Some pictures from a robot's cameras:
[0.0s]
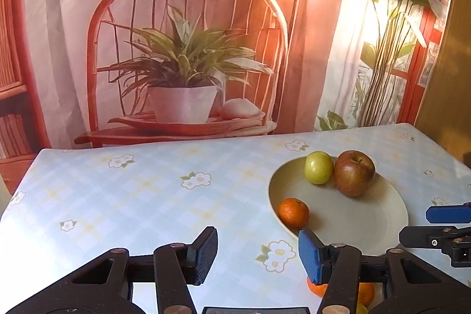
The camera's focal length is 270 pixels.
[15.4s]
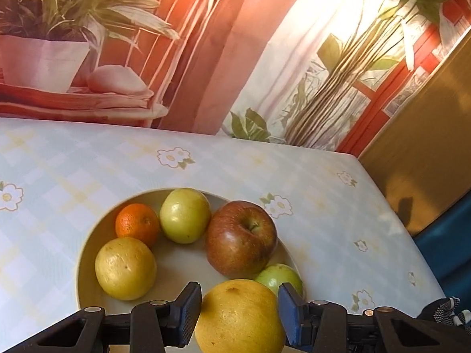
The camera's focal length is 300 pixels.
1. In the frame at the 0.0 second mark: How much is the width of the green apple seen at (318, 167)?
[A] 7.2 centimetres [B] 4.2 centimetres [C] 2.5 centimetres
[B]
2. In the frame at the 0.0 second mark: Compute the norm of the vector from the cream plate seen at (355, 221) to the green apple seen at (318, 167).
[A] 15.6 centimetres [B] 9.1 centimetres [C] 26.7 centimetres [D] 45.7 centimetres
[B]
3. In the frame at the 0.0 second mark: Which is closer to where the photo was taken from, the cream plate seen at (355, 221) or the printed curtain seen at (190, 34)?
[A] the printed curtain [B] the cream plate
[B]
